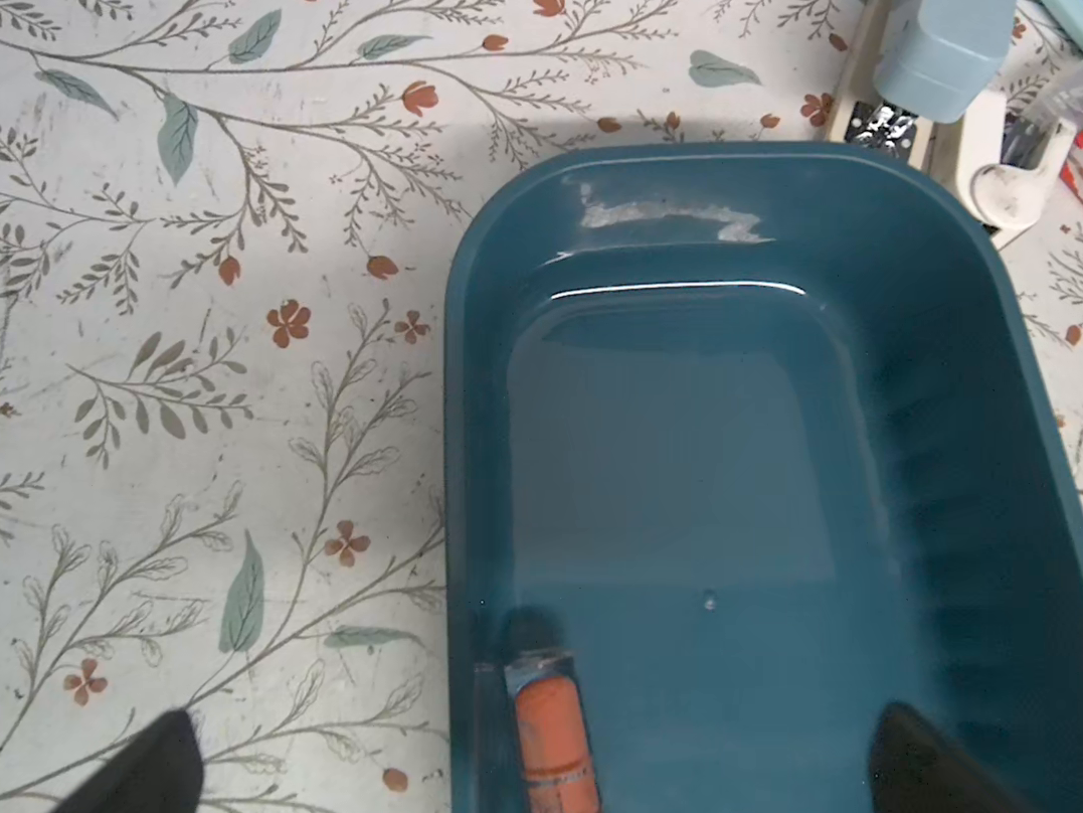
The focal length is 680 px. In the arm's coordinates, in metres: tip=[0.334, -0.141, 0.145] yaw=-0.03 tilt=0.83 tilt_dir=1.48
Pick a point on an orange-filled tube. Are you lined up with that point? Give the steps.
Orange-filled tube: at (556, 760)
Where the gripper would land if it went straight down: (505, 685)
Offset right in the picture ≈ 0.014 m
Offset up in the picture ≈ -0.019 m
Picture right, in the arm's axes = (cos(yaw), sin(yaw)) = (cos(-0.03), sin(-0.03)) = (1.000, -0.030)
Picture up, in the arm's axes = (-sin(yaw), cos(yaw)) = (0.030, 1.000)
Move = offset right × picture right + offset up × picture up = 0.014 × (1.000, -0.030) + (-0.019) × (0.030, 1.000) = (0.013, -0.019) m
Goal = tip + move = (0.334, -0.141) + (0.013, -0.019) = (0.347, -0.160) m
Distance to move = √(0.013² + (-0.019)²) = 0.023 m
Lined up (within 0.02 m)? 0.023 ≥ 0.02, so no
